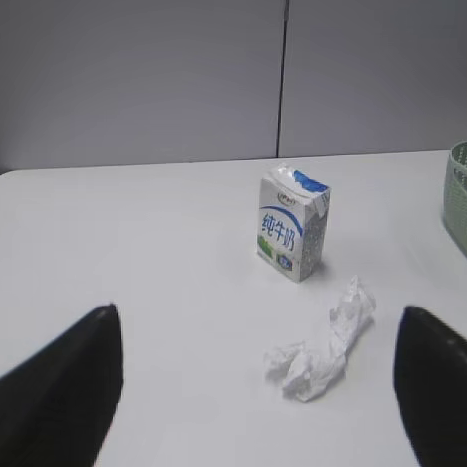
(1) What's the depth of the milk carton at column 293, row 201 in this frame (cm)?
Solution: 46.0 cm
(2) Please say if the milk carton at column 293, row 201 is on the left or right of the tool.
Solution: Right
